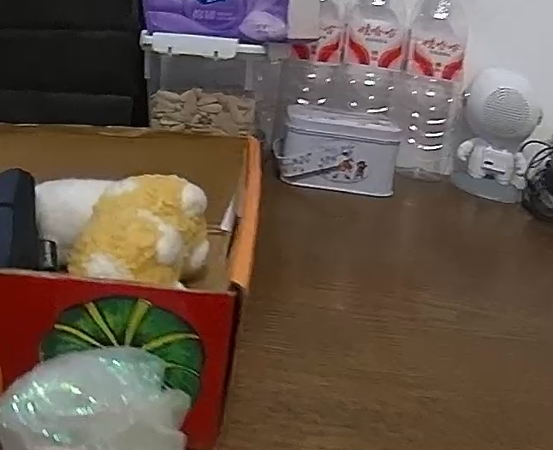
I'm wondering how far the tin at (338,153) is from the spot at (151,363).
A: 27.0 in
B: 46.5 in
C: 15.7 in
C
Give me the depth of the plush toy at (141,230).
A: 11.6 in
B: 18.4 in
A
Let me know the depth of the spot at (438,209).
A: 22.4 in
B: 43.0 in
C: 82.5 in
D: 11.7 in
A
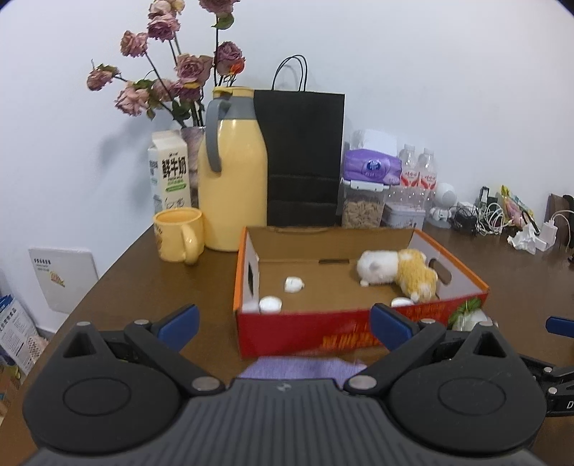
I'm wondering how far the spot at (119,156) is from the yellow jug at (232,186).
A: 18.8 in
B: 27.5 in
A
Give me the depth of the yellow jug at (232,186).
A: 8.5 in
B: 18.3 in
C: 83.6 in
D: 39.1 in
B
Let me know the depth of the spot at (189,298).
A: 67.3 in
B: 6.8 in
C: 31.4 in
D: 14.6 in
D
